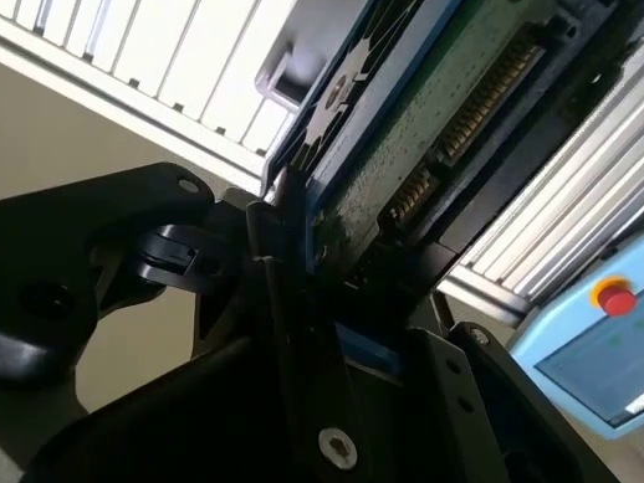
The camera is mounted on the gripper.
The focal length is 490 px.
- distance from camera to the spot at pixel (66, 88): 414 millimeters
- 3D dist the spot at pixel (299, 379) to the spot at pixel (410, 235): 43 millimeters
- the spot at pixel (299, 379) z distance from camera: 76 millimeters
